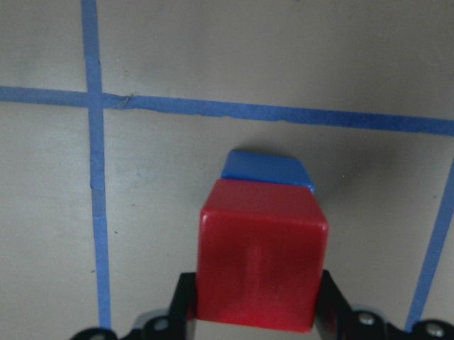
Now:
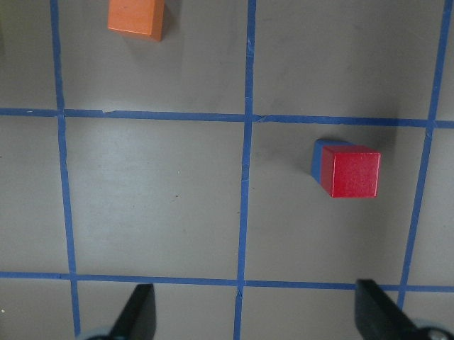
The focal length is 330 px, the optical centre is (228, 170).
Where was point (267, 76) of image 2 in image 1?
[126, 13]
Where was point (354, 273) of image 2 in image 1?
out of view
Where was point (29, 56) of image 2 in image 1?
out of view
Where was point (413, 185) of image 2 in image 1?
[422, 247]
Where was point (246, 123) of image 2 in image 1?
[92, 110]
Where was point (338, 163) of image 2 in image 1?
[211, 236]
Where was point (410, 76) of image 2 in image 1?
[434, 23]
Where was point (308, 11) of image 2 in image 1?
out of view
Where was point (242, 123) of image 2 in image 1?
[85, 110]
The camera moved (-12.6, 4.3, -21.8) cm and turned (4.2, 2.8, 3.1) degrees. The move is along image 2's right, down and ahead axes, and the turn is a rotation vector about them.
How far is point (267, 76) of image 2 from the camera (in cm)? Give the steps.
In image 1: (126, 13)
Lens distortion: small
With the camera's turn undone = (126, 13) rotated by (-4.2, -2.8, -3.1) degrees = (104, 45)
Shift in x = 104 - 267 = -163 px
Pixels from centre = 104 - 228 = -124 px
Depth = (focal length * move right - pixels from centre * move ahead) / shift = (330 * (-12.6) - (-124) * (-21.8)) / (-163) = (-4158 - 2703.2) / (-163) = -6861.2 / (-163) = 42.1 cm
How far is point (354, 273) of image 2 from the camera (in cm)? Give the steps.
In image 1: out of view, so can't triangulate
Depth by eye: about 48.0 cm
